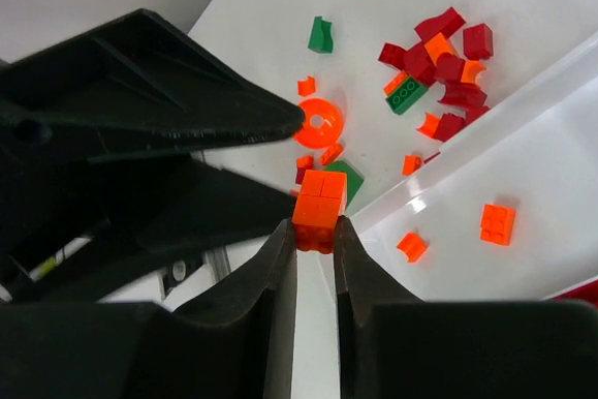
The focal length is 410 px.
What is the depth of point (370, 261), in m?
0.101
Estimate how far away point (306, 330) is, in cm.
37.4
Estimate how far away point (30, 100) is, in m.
0.133
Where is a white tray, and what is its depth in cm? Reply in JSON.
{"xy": [578, 120], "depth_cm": 24.3}
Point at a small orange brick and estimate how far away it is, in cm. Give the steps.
Location: (318, 201)
Edges: (310, 250), (327, 172)
Span in pixels = sqrt((327 - 310)^2 + (250 - 172)^2) = 80 px
True span: about 3.1 cm
Depth = focal length * true span / span in pixels = 410 * 3.1 / 80 = 15.9 cm
